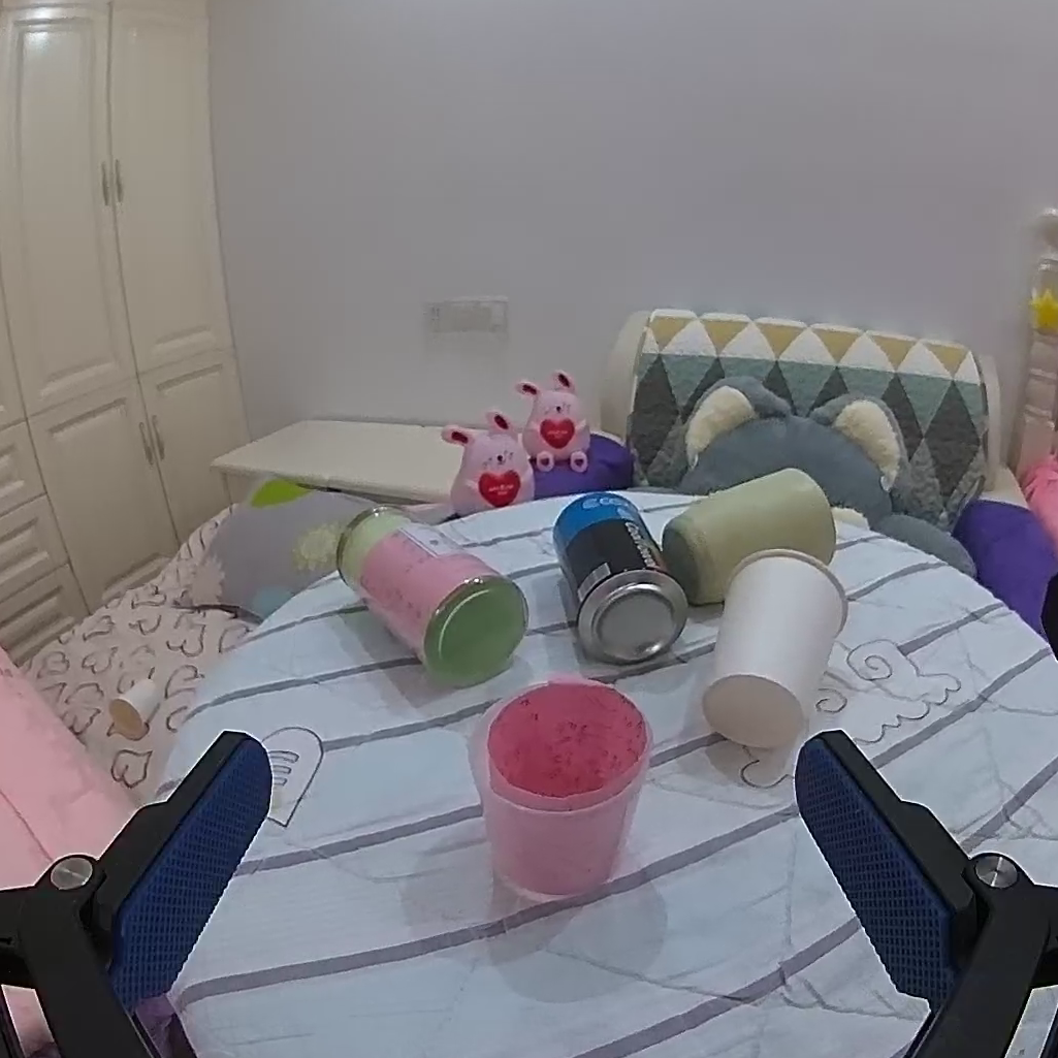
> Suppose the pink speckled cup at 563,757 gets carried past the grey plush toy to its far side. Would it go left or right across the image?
right
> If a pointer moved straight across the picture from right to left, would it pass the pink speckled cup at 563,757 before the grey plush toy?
no
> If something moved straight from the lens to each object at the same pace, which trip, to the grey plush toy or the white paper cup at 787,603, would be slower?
the grey plush toy
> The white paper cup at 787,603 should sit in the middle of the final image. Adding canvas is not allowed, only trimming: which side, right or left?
left
